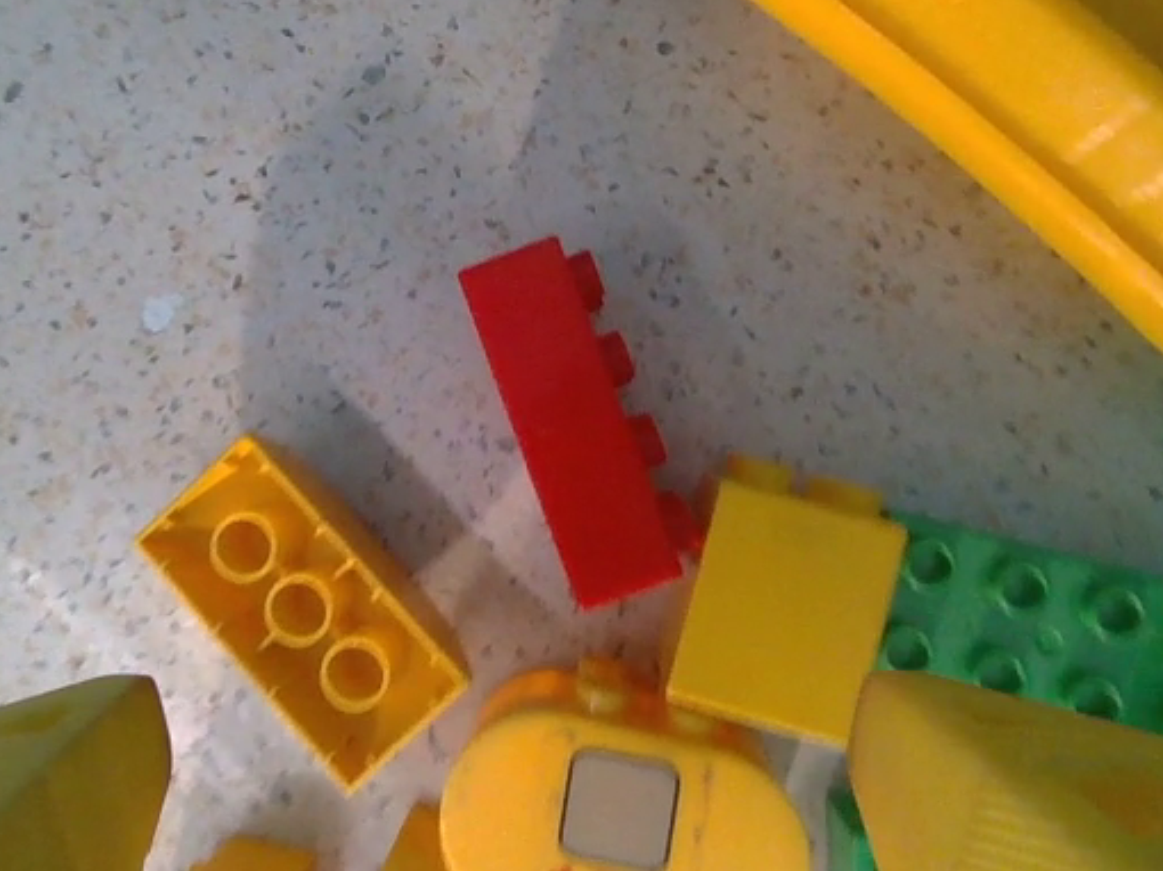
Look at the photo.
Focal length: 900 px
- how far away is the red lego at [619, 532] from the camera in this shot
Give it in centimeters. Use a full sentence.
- From the lens, the red lego at [619, 532] is about 15.4 cm away.
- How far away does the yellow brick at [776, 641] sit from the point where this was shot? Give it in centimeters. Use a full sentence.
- From the lens, the yellow brick at [776, 641] is about 15.0 cm away.
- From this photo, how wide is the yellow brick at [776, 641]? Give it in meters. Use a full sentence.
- To grasp the yellow brick at [776, 641], the gripper must open about 0.031 m.
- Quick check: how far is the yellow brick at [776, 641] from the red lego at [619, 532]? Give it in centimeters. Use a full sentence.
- As the crow flies, the yellow brick at [776, 641] to the red lego at [619, 532] is 3.2 cm.
